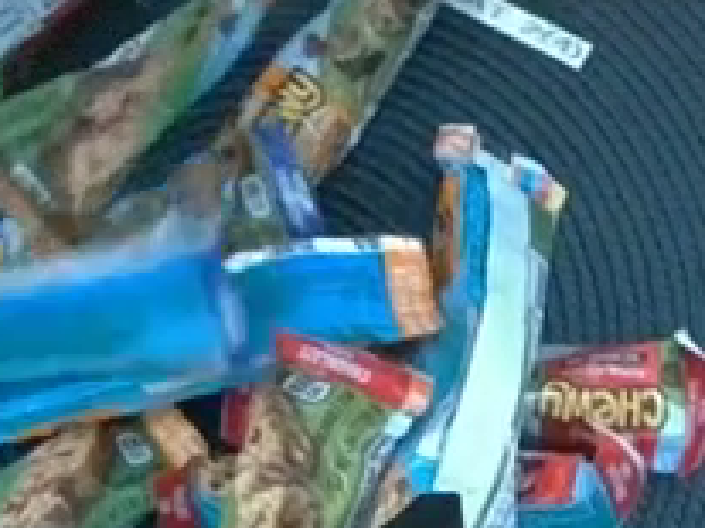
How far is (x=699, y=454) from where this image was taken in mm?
272

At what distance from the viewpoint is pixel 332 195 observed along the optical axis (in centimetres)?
33.2

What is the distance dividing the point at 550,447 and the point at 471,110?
0.11 metres

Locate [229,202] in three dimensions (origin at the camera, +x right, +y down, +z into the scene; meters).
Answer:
(-0.031, -0.015, 0.299)

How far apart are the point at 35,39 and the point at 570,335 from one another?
0.589ft

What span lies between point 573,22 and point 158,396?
0.17 metres

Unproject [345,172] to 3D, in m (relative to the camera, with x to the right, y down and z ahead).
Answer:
(-0.001, -0.027, 0.334)

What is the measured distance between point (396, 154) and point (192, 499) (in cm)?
11.7

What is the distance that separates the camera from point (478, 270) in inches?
10.98

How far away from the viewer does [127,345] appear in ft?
0.96

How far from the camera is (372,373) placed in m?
0.26

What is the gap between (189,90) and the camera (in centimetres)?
31.1

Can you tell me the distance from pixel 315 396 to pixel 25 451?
10.5 cm

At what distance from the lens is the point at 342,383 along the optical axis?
25.7cm

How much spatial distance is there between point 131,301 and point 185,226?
0.077 ft

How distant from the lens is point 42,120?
305mm

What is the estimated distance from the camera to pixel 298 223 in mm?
302

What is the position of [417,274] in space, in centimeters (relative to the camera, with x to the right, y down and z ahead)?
(1.7, 0.3, 28.7)

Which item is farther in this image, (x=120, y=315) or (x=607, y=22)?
(x=607, y=22)

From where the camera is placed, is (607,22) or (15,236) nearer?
(15,236)
